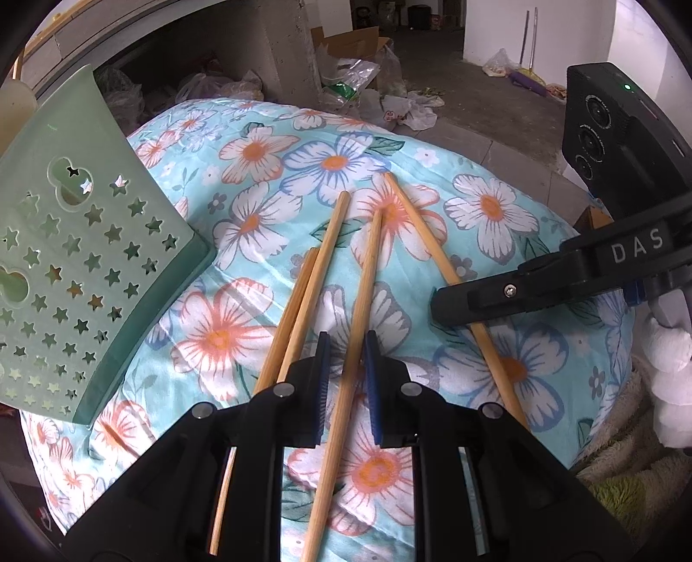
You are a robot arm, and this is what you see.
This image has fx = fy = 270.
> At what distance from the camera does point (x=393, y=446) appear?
0.067 metres.
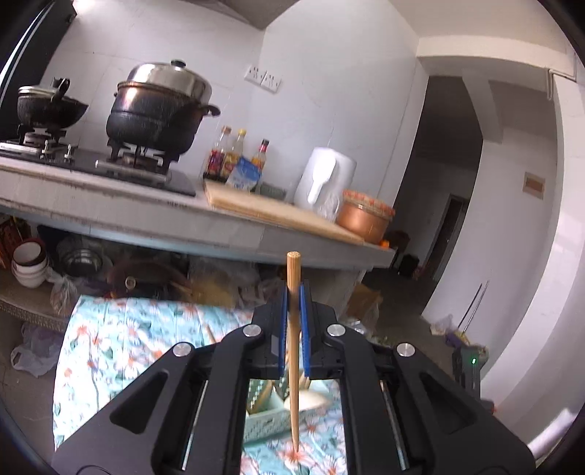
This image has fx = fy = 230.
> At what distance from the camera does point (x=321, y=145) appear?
1.154 metres.
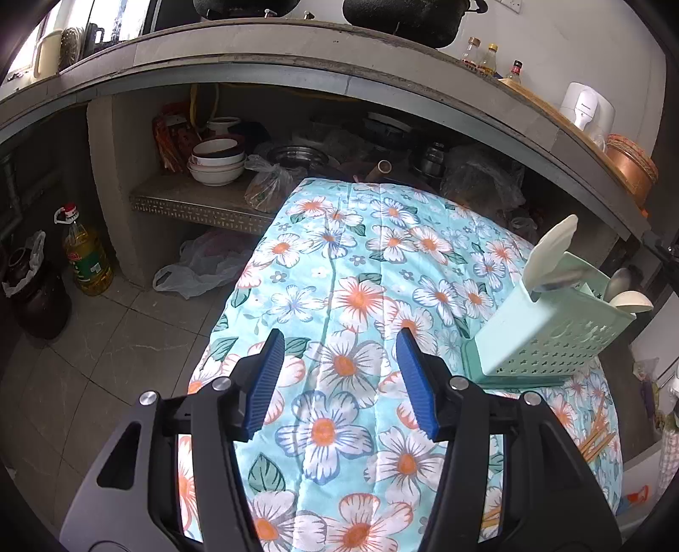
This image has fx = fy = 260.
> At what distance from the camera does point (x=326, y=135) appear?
0.732 metres.
